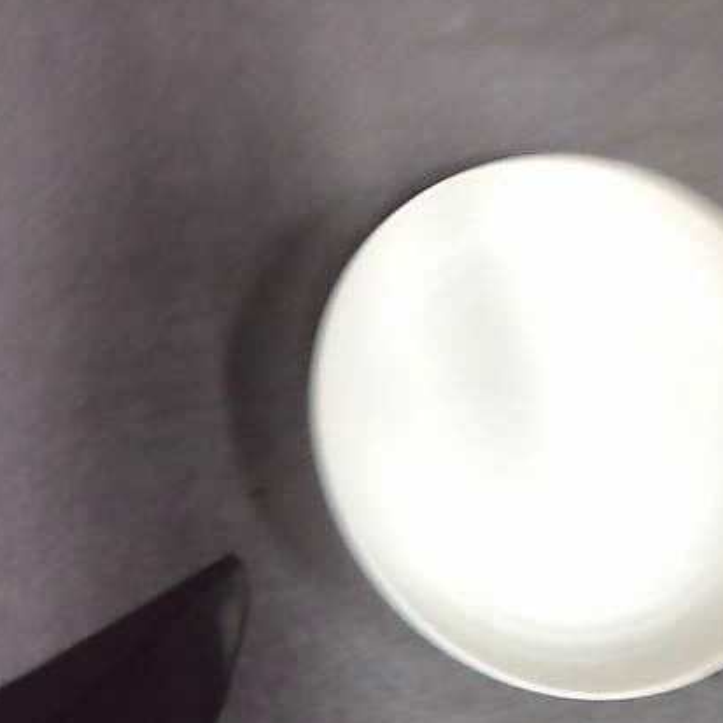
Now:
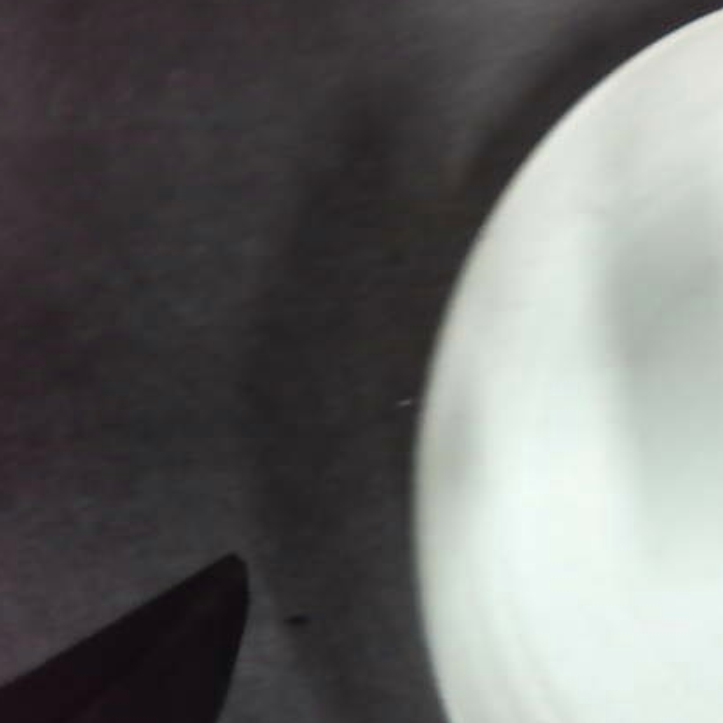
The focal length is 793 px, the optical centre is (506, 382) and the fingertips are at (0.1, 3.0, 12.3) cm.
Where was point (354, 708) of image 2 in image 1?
[292, 540]
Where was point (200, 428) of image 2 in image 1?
[204, 389]
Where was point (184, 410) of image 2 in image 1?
[195, 381]
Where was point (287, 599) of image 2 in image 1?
[252, 478]
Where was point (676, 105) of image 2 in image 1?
[453, 213]
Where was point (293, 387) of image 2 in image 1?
[252, 370]
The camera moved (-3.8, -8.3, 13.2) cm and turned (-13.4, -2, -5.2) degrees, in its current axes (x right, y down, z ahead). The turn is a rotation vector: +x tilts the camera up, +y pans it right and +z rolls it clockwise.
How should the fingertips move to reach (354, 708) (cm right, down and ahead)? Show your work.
Same point in image 1: (292, 540)
Lens distortion: small
Corrected for the turn = (292, 540) rotated by (13.4, 2, 5.2) degrees = (320, 334)
Disparity in y = 334 - 708 = -374 px
Pixels from centre = 334 - 382 = -48 px
Depth = (focal length * move down - pixels from centre * move ahead) / disparity = (793 * (-8.3) - (-48) * 13.2) / (-374) = (-6581.9 - (-633.6)) / (-374) = -5948.3 / (-374) = 15.9 cm
Right of the camera = (x - centre x) * depth / focal length = (354 - 506) * 15.9 / 793 = -3.0 cm
Down from the camera = (y - centre y) * depth / focal length = (708 - 382) * 15.9 / 793 = 6.5 cm
From the fingertips = (right, down, depth) - fingertips = (-3.0, 6.5, 15.9) - (0.1, 3.0, 12.3) = (-3.1, 3.5, 3.6) cm
Between the fingers? no
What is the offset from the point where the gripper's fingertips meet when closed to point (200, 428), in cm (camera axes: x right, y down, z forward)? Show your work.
Same point in image 1: (204, 389)
Lens distortion: small
Corrected for the turn = (204, 389) rotated by (13.4, 2, 5.2) degrees = (236, 175)
Disparity in y = 175 - 428 = -253 px
Pixels from centre = 175 - 382 = -207 px
Depth = (focal length * move down - pixels from centre * move ahead) / disparity = (793 * (-8.3) - (-207) * 13.2) / (-253) = (-6581.9 - (-2732.4)) / (-253) = -3849.5 / (-253) = 15.2 cm
Right of the camera = (x - centre x) * depth / focal length = (200 - 506) * 15.2 / 793 = -5.9 cm
Down from the camera = (y - centre y) * depth / focal length = (428 - 382) * 15.2 / 793 = 0.9 cm
From the fingertips = (right, down, depth) - fingertips = (-5.9, 0.9, 15.2) - (0.1, 3.0, 12.3) = (-6.0, -2.1, 2.9) cm
Between the fingers? no
